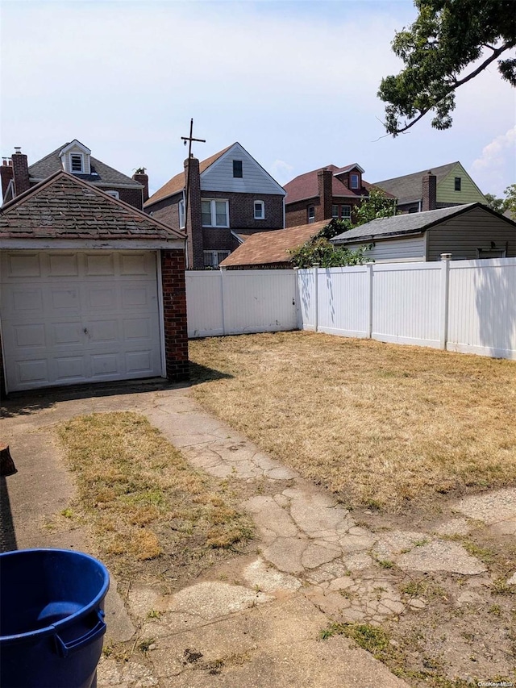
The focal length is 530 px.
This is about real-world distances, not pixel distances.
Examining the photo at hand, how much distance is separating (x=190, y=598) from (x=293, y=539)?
96 centimetres

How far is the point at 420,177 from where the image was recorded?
40.6 m

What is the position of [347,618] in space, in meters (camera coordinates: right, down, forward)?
(0.49, 1.49, 2.90)

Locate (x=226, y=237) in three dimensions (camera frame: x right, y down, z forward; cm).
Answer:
(-191, -638, 3203)

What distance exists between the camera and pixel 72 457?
18.4ft

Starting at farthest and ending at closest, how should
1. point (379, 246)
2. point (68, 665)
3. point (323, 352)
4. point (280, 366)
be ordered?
1. point (379, 246)
2. point (323, 352)
3. point (280, 366)
4. point (68, 665)

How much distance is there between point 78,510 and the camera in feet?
14.2

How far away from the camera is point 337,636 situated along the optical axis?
9.00ft

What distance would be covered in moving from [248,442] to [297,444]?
603mm

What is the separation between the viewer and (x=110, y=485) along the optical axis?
482 cm

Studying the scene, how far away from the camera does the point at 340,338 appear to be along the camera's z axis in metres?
15.4

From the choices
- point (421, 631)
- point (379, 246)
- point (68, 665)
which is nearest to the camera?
point (68, 665)

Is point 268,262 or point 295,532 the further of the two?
point 268,262

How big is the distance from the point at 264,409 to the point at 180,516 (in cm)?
336

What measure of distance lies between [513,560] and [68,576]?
9.06 feet

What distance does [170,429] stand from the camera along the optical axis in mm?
6723

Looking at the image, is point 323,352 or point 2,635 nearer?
point 2,635

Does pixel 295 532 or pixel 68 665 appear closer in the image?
pixel 68 665

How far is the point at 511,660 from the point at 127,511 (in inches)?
112

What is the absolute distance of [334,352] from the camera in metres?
12.8

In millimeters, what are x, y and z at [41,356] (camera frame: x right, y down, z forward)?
(-3790, 226, 9359)

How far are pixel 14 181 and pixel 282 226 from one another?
15545mm

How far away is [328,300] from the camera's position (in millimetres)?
16516
